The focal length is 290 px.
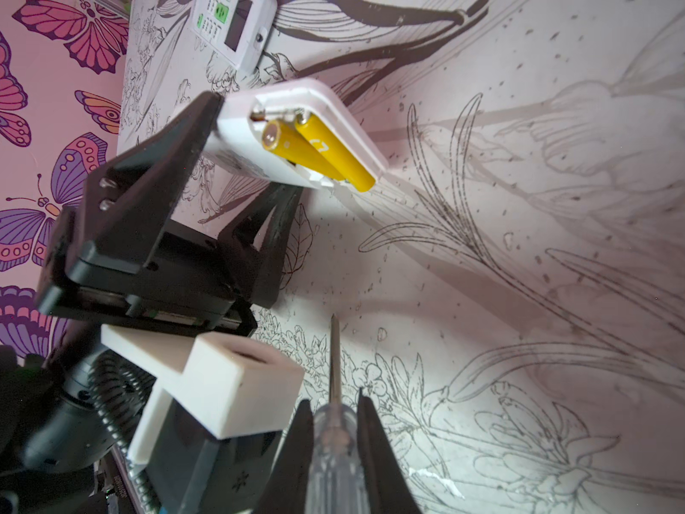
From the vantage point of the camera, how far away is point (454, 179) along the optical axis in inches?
4.96

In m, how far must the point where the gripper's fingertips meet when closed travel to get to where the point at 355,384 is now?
0.062

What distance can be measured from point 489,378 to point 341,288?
0.081 m

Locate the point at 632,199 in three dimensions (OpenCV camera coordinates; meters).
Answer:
(0.089, -0.017, 0.091)

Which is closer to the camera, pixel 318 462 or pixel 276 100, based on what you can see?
pixel 318 462

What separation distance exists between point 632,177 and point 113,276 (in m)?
0.185

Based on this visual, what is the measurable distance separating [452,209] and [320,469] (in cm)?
10.2

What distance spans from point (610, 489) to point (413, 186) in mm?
118

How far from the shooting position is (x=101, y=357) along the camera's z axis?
0.119 m

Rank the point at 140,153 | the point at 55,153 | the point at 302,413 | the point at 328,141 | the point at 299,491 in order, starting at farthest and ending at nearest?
1. the point at 55,153
2. the point at 140,153
3. the point at 328,141
4. the point at 302,413
5. the point at 299,491

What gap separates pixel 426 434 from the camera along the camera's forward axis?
13.0 centimetres

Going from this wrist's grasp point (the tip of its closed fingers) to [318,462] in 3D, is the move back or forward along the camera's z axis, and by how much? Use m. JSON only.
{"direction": "back", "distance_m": 0.027}

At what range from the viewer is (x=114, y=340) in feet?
0.386

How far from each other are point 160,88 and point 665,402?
1.719 ft

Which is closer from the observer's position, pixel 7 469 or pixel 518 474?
pixel 518 474

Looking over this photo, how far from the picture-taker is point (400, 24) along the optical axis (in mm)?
147

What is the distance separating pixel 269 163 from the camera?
0.138 metres

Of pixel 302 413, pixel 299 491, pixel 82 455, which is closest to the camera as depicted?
pixel 299 491

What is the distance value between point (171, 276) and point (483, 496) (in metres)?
0.156

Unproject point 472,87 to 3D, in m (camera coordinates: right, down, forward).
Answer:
(0.055, -0.067, 0.123)

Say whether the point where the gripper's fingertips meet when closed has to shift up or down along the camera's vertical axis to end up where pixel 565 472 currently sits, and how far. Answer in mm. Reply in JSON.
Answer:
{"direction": "down", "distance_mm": 18}

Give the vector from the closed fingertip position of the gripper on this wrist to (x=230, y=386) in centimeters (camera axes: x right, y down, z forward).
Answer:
(-2.9, -1.3, -1.1)

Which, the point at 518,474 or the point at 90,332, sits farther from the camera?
the point at 90,332

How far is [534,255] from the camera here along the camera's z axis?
0.107 meters

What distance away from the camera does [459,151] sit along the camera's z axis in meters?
0.126

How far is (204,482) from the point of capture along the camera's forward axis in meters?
0.080

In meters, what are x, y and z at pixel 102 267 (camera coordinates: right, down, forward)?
(-0.093, 0.004, 0.110)
